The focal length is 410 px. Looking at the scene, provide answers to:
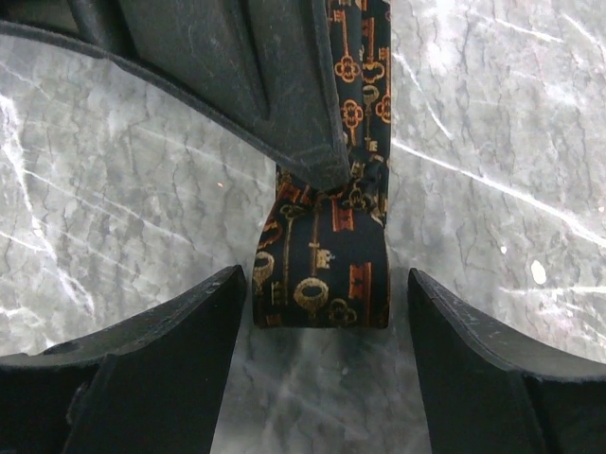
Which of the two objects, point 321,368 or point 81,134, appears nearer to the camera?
point 321,368

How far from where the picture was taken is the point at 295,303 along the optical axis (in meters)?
0.129

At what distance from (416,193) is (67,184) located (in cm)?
14.0

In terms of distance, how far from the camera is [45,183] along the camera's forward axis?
17.4 cm

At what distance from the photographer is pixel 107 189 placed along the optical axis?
171mm

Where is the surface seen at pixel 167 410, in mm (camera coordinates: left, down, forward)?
(28, 38, 88)

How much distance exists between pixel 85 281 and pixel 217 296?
0.235 feet

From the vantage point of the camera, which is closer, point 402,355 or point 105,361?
point 105,361

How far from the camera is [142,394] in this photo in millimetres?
77

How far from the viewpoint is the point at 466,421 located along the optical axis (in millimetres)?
78

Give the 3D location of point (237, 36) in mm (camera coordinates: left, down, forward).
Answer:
(18, -53, 117)

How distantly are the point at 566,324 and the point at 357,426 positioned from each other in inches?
3.37

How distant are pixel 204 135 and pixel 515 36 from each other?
143 millimetres

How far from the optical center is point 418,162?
16.3 centimetres

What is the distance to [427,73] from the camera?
0.566 feet

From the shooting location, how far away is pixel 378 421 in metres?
0.141

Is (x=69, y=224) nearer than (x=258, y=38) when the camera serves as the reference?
No
